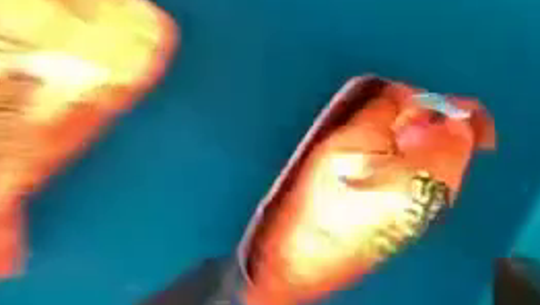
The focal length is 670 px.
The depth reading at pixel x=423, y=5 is 176 millimeters.
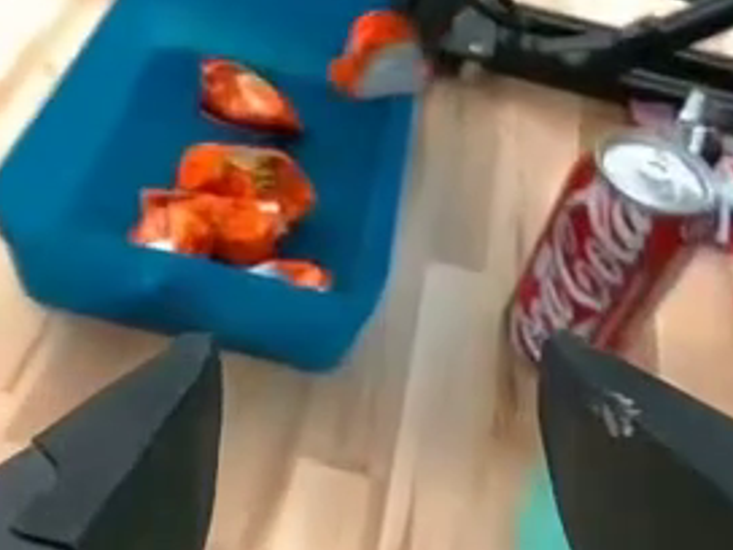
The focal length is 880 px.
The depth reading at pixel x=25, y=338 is 411 millimeters.
